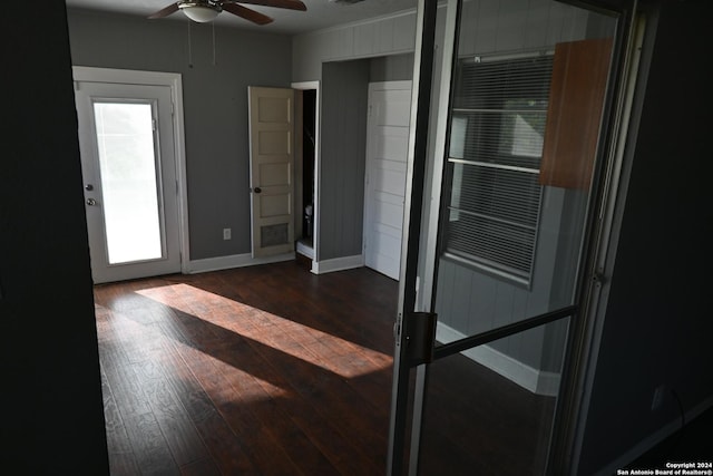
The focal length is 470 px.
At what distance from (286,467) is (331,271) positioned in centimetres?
317

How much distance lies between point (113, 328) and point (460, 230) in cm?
336

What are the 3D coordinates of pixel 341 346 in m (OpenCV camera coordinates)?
(-0.12, 0.83, 3.62)

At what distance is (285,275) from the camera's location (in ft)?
17.2

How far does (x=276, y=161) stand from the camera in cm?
539

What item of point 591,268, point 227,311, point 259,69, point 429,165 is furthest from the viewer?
point 259,69

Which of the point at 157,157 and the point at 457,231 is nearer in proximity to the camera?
the point at 457,231

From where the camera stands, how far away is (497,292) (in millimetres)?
1584

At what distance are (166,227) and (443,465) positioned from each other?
4172 mm

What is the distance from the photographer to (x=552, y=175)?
1610mm

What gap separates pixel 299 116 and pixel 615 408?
4462mm

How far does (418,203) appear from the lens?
1279mm

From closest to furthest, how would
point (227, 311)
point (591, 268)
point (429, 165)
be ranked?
point (429, 165), point (591, 268), point (227, 311)

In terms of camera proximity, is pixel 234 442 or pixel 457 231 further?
pixel 234 442

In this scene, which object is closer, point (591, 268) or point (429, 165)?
point (429, 165)

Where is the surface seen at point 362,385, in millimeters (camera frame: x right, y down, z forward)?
(40, 960, 3088)

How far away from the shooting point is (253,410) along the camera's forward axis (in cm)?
278

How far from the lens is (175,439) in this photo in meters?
2.51

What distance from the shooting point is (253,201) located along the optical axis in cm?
532

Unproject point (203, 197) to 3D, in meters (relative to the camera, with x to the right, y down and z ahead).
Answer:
(-1.67, -0.44, 5.14)

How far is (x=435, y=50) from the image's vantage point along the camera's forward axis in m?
1.22

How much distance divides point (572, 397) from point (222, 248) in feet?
13.8

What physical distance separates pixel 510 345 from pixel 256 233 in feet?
13.6
